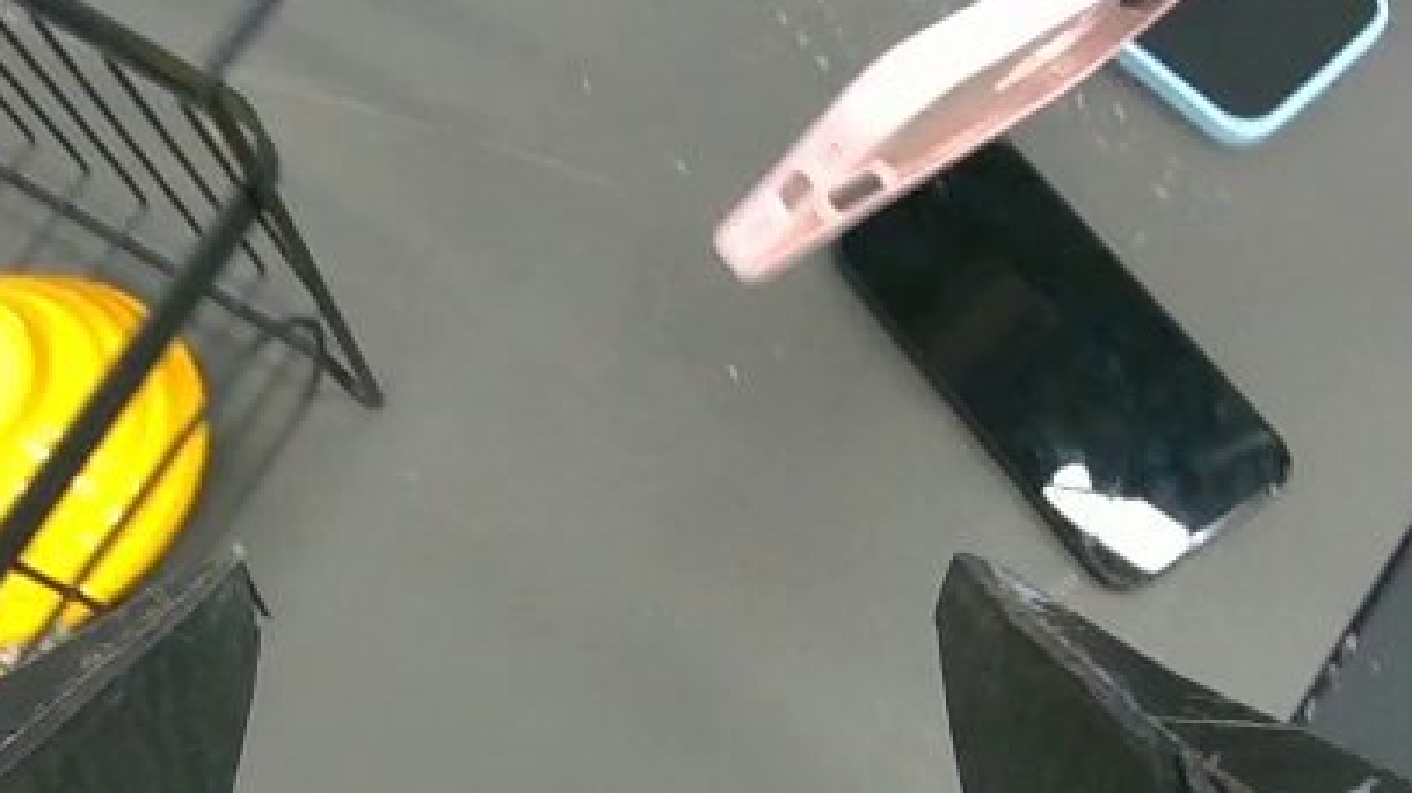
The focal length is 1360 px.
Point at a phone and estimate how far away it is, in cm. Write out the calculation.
Position in the image: (1055, 353)
Opposite edges: (976, 435), (1146, 291)
Apparent span = sqrt((1146 - 976)**2 + (435 - 291)**2) = 223 px
Actual span ~ 7.2 cm
Depth = focal length * actual span / apparent span = 1360 * 7.2 / 223 = 43.9 cm
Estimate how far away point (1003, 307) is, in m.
0.43
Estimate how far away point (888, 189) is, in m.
0.29
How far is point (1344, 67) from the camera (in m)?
0.44
